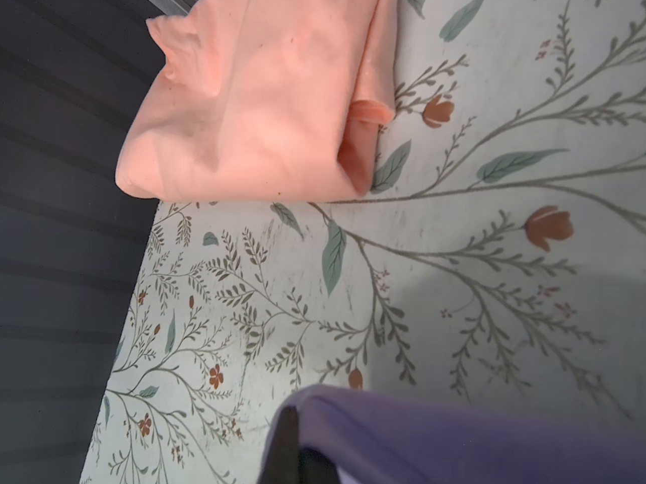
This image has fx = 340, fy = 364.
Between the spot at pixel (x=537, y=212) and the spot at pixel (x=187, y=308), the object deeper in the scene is the spot at pixel (x=187, y=308).
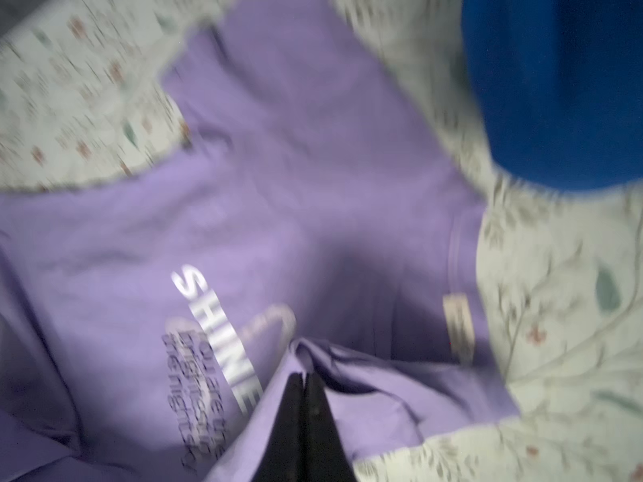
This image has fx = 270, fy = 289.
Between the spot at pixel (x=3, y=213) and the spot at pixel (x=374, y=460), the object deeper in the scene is the spot at pixel (x=3, y=213).
